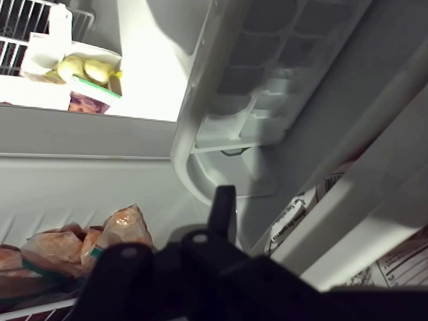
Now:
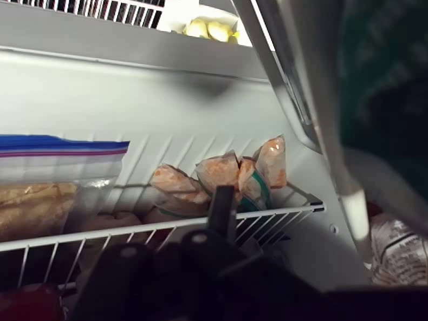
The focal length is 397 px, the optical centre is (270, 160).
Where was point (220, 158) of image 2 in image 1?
[56, 232]
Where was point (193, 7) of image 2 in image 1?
[65, 44]
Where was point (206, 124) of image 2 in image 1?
[26, 203]
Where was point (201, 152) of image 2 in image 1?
[30, 228]
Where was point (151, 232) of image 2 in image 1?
out of view
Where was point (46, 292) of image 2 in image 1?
out of view
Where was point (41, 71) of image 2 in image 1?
out of view
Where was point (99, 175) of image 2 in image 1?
out of view
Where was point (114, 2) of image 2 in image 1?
out of view
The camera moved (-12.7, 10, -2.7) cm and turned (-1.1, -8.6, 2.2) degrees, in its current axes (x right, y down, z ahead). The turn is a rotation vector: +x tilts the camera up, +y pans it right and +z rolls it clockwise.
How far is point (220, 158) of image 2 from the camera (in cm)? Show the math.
Match in image 1: (56, 232)
Lens distortion: small
Without the rotation = (56, 232) rotated by (1.1, 8.6, -2.2) degrees = (131, 226)
Parallax in x = 131 - 220 = -89 px
Pixels from centre = 131 - 270 = -139 px
Depth = (focal length * move right - pixels from centre * move ahead) / parallax = (397 * (-12.7) - (-139) * (-2.7)) / (-89) = (-5041.9 - 375.3) / (-89) = -5417.2 / (-89) = 60.9 cm
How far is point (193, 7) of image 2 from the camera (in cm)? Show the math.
Match in image 1: (65, 44)
Lens distortion: small
Without the rotation = (65, 44) rotated by (1.1, 8.6, -2.2) degrees = (131, 50)
Parallax in x = 131 - 193 = -62 px
Pixels from centre = 131 - 270 = -139 px
Depth = (focal length * move right - pixels from centre * move ahead) / parallax = (397 * (-12.7) - (-139) * (-2.7)) / (-62) = (-5041.9 - 375.3) / (-62) = -5417.2 / (-62) = 87.4 cm
